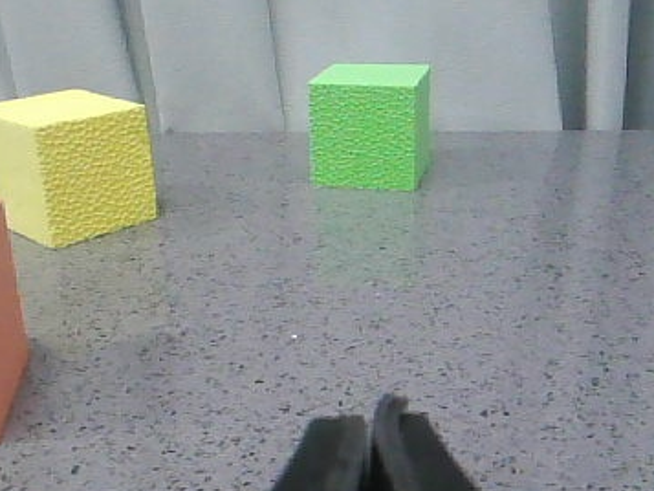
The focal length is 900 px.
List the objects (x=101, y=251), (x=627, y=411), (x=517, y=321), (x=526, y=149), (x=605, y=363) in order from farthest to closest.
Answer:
(x=526, y=149), (x=101, y=251), (x=517, y=321), (x=605, y=363), (x=627, y=411)

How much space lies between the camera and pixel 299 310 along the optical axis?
368mm

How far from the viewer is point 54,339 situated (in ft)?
1.155

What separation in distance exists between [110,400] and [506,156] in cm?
34.3

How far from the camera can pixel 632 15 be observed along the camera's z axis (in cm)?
63.1

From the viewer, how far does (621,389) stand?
11.86 inches

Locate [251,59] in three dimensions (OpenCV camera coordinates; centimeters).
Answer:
(-5.1, -12.8, 62.5)

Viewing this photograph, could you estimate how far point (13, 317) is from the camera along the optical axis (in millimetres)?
319

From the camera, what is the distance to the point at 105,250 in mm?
440

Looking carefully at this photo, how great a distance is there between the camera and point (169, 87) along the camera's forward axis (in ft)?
2.077

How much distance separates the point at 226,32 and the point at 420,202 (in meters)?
0.211

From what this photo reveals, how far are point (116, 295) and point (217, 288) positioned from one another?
4.3 cm

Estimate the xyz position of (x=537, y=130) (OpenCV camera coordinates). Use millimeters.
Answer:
(149, -81, 631)

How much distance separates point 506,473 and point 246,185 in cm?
30.6

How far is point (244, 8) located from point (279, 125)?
3.30 inches

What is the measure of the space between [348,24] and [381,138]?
0.514 ft

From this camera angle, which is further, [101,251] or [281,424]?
[101,251]

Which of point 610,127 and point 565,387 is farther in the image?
point 610,127

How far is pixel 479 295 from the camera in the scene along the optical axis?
0.376m

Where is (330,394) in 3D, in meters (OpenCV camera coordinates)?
(0.001, 0.051, 0.304)

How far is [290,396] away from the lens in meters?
0.304

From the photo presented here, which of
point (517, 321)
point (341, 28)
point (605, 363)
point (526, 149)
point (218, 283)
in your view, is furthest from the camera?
point (341, 28)

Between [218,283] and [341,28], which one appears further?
[341,28]
